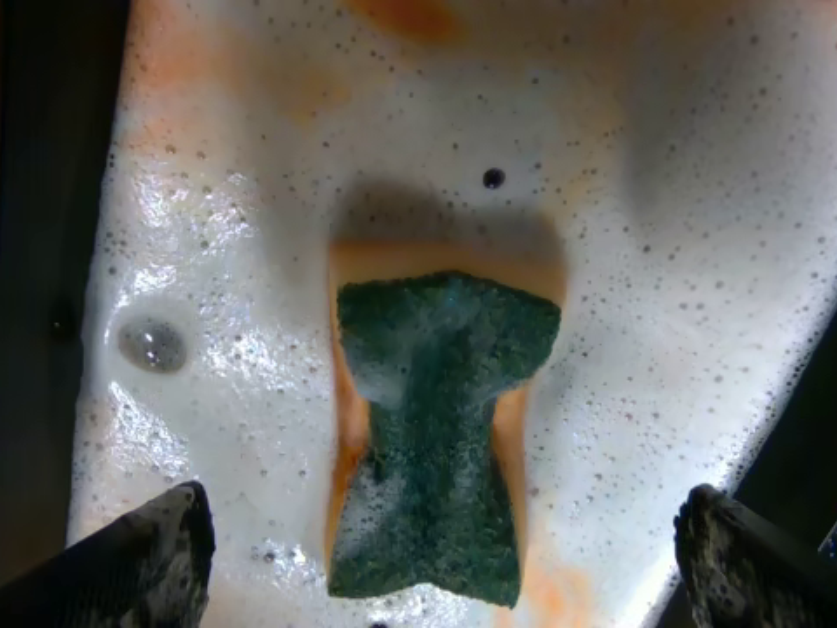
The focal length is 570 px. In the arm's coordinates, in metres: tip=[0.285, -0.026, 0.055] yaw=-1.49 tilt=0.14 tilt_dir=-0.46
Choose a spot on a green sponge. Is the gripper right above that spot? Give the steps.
Green sponge: pixel (433, 435)
Where the gripper would land: (430, 408)
Offset right in the picture ≈ 0.000 m
Offset up in the picture ≈ -0.007 m
Picture right, in the arm's axes = (cos(yaw), sin(yaw)) = (cos(-1.49), sin(-1.49)) = (0.081, -0.997)
Picture up, in the arm's axes = (-sin(yaw), cos(yaw)) = (0.997, 0.081)
Move = offset right · picture right + offset up · picture up = 0.000 · (0.081, -0.997) + (-0.007) · (0.997, 0.081) = (-0.007, -0.001) m
Goal = tip + move = (0.285, -0.026) + (-0.007, -0.001) = (0.278, -0.027) m
Distance to move = √((-0.007)² + (-0.001)²) = 0.007 m
Lined up (within 0.02 m)? 0.007 < 0.02, so yes
